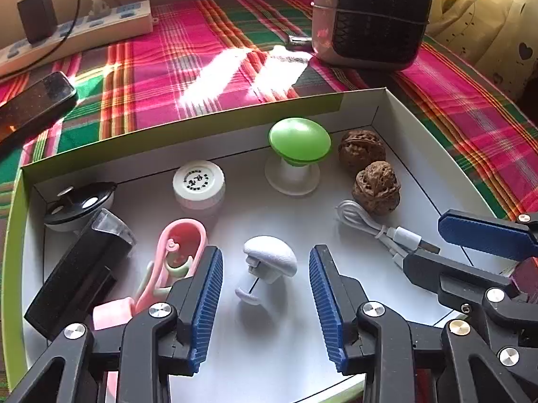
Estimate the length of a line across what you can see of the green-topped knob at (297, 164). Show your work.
Actual span: about 4.4 cm
Edge pixels: (294, 195), (302, 118)
Span in the image = sqrt((302 - 294)^2 + (195 - 118)^2) = 77 px
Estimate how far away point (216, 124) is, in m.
0.160
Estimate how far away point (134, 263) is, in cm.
13.4
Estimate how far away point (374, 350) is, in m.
0.064
